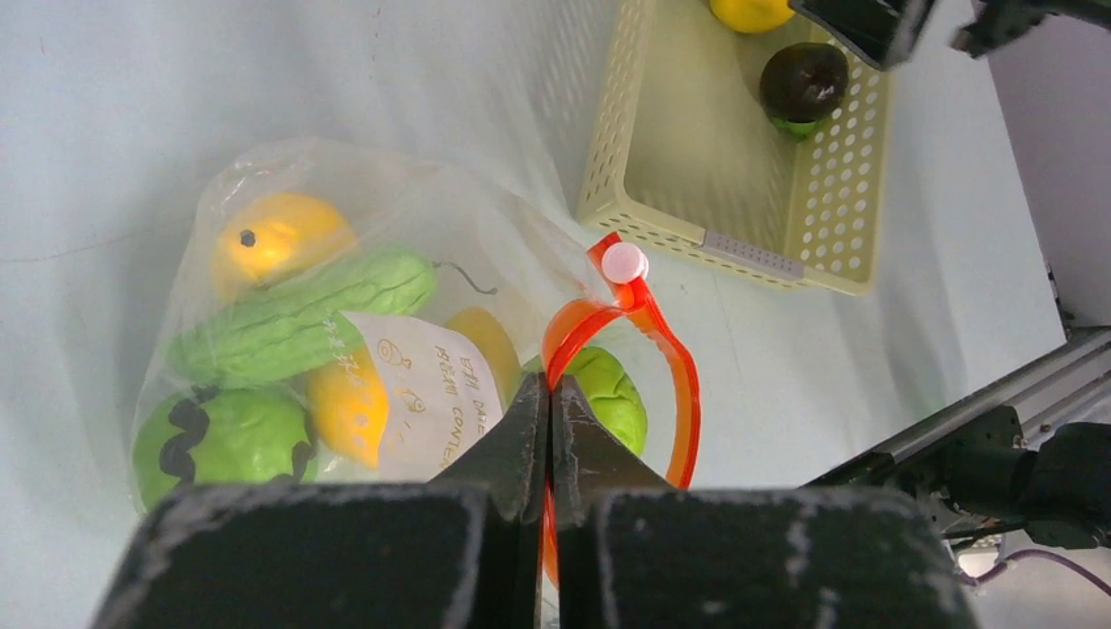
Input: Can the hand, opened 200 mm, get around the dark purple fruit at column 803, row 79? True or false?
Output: true
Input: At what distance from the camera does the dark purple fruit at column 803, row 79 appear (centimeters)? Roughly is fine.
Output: around 43 cm
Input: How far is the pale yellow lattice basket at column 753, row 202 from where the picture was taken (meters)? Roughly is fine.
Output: around 0.46 m
